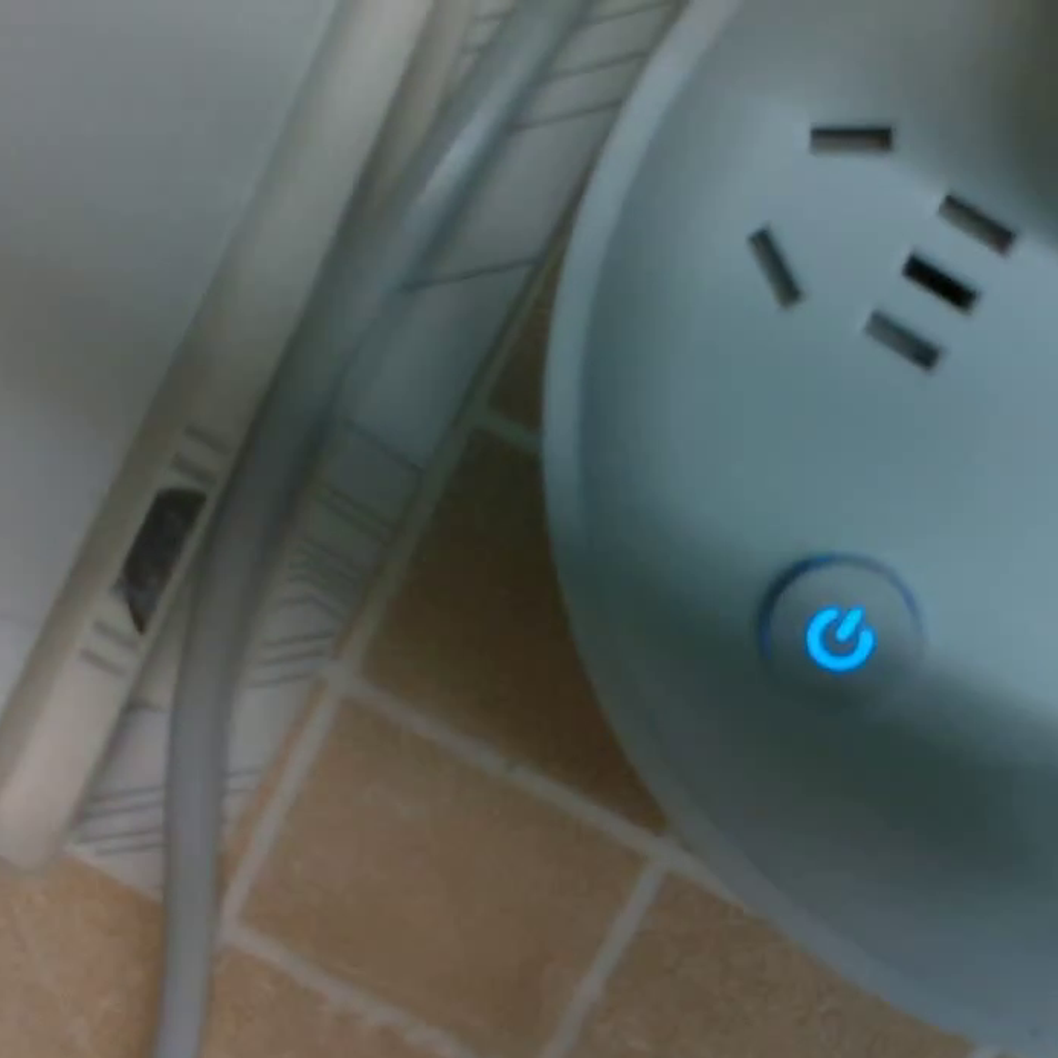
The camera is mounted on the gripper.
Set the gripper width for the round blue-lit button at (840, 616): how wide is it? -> I'd put it at 1.6 cm.
